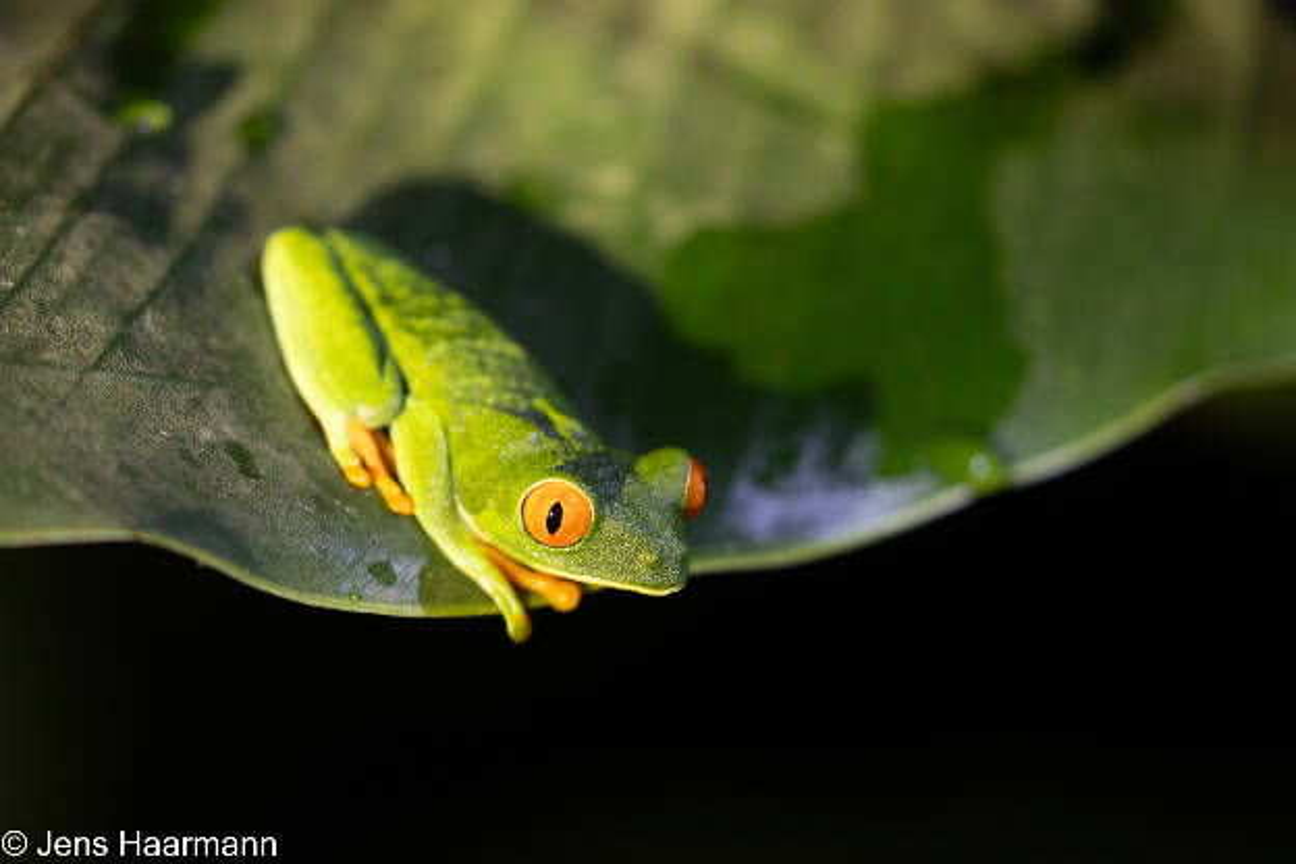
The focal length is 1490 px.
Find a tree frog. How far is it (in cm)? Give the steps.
Position in the image: (470, 430)
Edge pixels: (262, 256), (665, 592)
Apparent span = √((665 - 262)² + (592 - 256)²) = 525 px
True span ≈ 4.7 cm
Distance from the camera = focal length × true span / apparent span = 1490 × 4.7 / 525 = 13.3 cm
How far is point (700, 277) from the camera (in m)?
0.141
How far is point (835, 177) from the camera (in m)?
0.142
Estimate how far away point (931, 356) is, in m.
0.136
